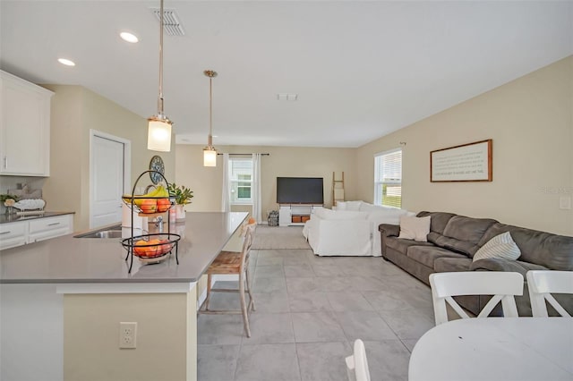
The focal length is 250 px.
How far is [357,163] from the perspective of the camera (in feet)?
27.0

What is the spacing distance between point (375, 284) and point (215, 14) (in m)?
3.26

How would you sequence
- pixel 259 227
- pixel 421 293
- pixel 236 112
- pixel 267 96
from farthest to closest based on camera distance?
pixel 259 227, pixel 236 112, pixel 267 96, pixel 421 293

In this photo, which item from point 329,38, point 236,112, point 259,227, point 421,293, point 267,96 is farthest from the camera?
point 259,227

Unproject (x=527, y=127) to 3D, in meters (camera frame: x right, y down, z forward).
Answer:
(2.70, -0.71, 2.77)

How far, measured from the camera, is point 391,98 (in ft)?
11.6

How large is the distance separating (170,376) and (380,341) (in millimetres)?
1605

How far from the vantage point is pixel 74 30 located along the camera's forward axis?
6.69 feet

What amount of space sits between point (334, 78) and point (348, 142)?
453 cm

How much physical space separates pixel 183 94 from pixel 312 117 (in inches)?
87.7

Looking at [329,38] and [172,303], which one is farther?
[329,38]

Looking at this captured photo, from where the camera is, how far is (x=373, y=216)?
14.6 ft

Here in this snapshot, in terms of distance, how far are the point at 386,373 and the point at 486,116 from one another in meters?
3.40

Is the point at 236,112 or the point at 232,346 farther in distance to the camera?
the point at 236,112

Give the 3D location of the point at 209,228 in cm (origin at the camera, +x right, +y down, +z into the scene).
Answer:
(-71, 35, 229)

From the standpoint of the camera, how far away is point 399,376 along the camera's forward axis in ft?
5.40

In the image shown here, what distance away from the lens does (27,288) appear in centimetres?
116

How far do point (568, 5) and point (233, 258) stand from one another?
3.12m

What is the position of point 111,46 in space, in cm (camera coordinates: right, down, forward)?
(-159, -132, 226)

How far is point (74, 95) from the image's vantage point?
3.23m

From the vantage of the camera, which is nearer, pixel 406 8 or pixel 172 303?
pixel 172 303

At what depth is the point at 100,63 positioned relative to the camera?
2584 mm

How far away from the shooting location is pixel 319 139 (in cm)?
671
